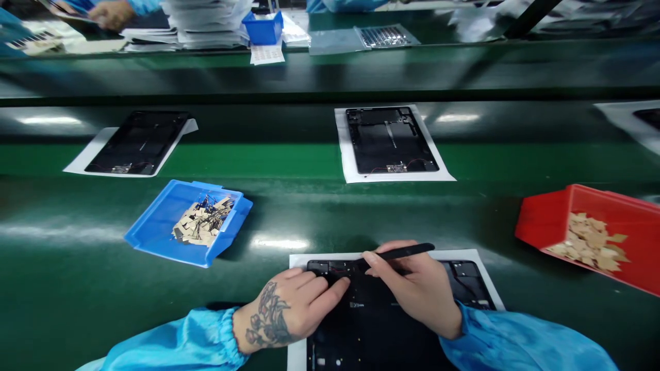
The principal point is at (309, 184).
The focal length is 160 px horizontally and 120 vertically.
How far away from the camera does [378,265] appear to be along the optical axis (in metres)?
0.189

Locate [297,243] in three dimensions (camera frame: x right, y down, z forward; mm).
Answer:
(-20, 125, 262)

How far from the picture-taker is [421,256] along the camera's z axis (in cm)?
17.3

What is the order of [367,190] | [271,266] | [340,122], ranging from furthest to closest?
[340,122] > [367,190] > [271,266]

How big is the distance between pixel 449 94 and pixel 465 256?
3.184 ft

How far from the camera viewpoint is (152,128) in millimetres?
407

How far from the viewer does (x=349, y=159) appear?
0.344 m

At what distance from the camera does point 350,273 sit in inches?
9.28

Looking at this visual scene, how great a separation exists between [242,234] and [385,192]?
0.271 m

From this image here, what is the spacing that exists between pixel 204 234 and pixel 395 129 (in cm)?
47.2

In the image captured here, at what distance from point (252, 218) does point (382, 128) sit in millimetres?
383

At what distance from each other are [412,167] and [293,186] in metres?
0.241

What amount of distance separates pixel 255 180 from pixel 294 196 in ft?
0.293

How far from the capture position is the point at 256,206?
0.299 meters

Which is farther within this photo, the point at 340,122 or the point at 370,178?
the point at 340,122

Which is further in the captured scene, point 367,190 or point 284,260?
point 367,190

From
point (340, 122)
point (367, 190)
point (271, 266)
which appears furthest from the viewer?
point (340, 122)

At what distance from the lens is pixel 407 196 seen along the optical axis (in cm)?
29.5

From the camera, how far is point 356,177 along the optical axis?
0.316 m

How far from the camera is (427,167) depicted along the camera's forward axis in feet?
1.064

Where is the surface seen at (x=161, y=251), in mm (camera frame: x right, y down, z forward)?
(-219, 132, 241)

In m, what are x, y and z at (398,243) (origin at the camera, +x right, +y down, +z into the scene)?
(0.103, 0.091, 0.189)
